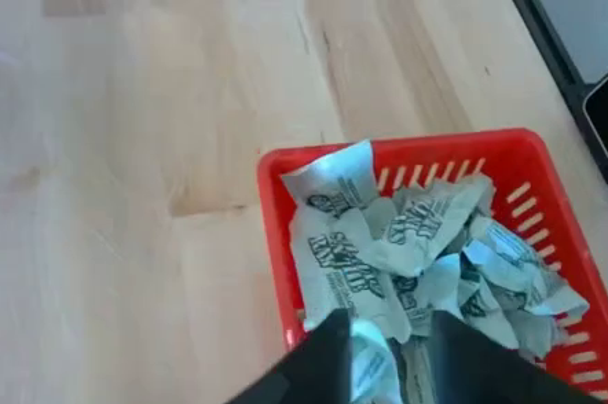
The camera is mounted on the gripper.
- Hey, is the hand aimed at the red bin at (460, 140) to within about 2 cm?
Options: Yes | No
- No
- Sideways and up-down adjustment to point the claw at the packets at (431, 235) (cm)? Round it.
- Right: 2 cm, up: 1 cm
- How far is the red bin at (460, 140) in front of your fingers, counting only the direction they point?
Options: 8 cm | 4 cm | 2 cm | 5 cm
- 8 cm
